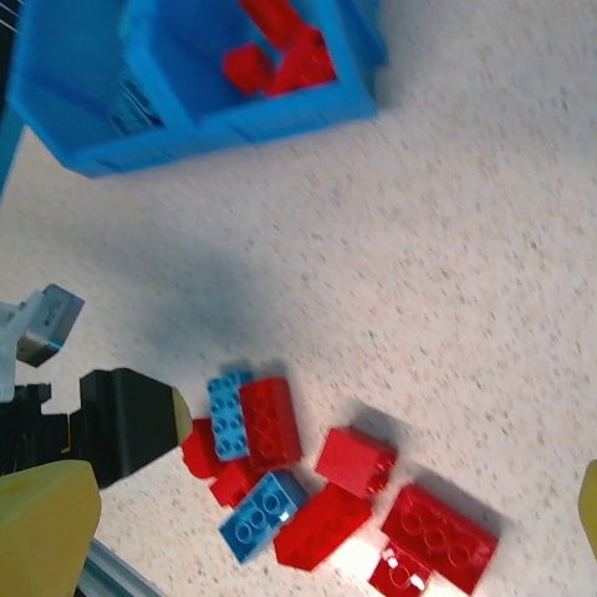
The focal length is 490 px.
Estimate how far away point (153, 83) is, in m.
0.358
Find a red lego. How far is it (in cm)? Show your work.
Position in the image: (357, 460)
Edges: (323, 447), (389, 477)
Size in pixels = √((389 − 323)² + (477 − 447)²) = 72 px
Real size ≈ 4.7 cm
Distance = focal length × real size ÷ size in pixels = 490 × 4.7 ÷ 72 = 32.0 cm
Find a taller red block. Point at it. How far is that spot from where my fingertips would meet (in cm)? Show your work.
Where the fingertips would meet: pixel (337, 484), depth ≈ 9.3 cm
Taller red block: pixel (445, 541), depth ≈ 28.7 cm
Ahead = object depth − fingertip depth = 28.7 − 9.3 = 19.4 cm
Right of the fingertips ≈ 6.7 cm
Down from the fingertips ≈ 10.7 cm
Total distance = √(ahead² + right² + down²) = √(19.4² + 6.7² + 10.7²) = 23.1 cm
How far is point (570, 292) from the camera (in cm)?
29.8
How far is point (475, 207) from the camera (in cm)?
33.3
